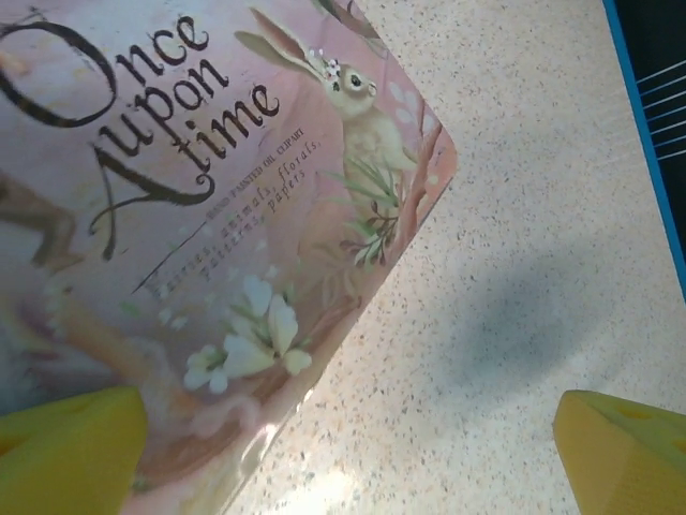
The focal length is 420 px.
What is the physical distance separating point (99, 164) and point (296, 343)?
0.07 m

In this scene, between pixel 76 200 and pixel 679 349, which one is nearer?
pixel 76 200

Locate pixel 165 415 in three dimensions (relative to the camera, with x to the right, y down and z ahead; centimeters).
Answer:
(-4.5, 4.0, 10.5)

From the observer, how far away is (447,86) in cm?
32.7

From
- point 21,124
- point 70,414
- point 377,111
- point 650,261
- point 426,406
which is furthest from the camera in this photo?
point 650,261

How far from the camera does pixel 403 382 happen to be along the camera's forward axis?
10.16 inches

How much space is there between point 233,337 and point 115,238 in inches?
1.59

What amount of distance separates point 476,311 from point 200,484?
240 millimetres

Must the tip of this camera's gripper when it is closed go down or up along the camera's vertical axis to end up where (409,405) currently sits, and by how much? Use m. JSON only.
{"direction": "down", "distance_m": 0.057}

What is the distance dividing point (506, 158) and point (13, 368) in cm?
35.8

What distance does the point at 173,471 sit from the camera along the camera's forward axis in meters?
0.10

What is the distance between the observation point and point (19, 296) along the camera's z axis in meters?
0.09

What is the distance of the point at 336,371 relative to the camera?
0.23 meters

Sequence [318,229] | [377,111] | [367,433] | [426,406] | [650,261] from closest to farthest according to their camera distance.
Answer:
1. [318,229]
2. [377,111]
3. [367,433]
4. [426,406]
5. [650,261]

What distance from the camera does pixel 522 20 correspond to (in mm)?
411

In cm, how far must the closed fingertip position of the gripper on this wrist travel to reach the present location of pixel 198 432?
4.4

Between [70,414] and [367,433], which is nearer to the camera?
[70,414]

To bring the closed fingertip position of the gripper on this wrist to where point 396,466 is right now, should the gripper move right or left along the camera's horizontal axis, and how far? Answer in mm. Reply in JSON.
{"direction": "right", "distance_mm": 30}

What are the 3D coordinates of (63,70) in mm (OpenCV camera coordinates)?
(-71, -47, 105)

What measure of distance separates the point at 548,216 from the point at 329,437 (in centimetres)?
28.3

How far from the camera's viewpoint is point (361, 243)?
14.9 centimetres

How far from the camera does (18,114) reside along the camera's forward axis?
0.10 m

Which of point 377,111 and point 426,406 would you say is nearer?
point 377,111

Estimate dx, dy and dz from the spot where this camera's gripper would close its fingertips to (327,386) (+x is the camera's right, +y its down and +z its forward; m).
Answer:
(-0.010, 0.037, 0.135)

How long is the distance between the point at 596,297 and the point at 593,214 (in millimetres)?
89

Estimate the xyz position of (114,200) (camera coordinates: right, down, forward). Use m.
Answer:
(-0.059, -0.015, 0.106)

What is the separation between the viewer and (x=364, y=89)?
0.16 metres
